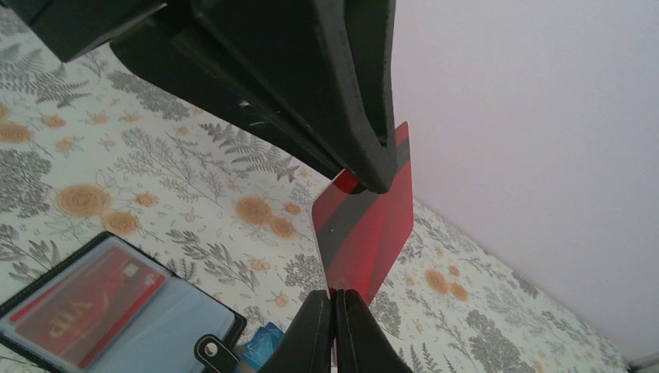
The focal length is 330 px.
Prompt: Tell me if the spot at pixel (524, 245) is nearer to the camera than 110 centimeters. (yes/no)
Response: yes

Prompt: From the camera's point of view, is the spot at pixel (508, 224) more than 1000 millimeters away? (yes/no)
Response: no

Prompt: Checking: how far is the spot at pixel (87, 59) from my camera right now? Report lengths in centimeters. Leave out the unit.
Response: 45.9

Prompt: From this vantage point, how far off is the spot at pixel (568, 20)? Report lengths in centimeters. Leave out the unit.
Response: 41.1

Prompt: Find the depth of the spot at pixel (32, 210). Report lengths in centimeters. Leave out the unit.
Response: 29.1

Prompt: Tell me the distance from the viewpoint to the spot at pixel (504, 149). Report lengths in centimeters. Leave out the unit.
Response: 51.7

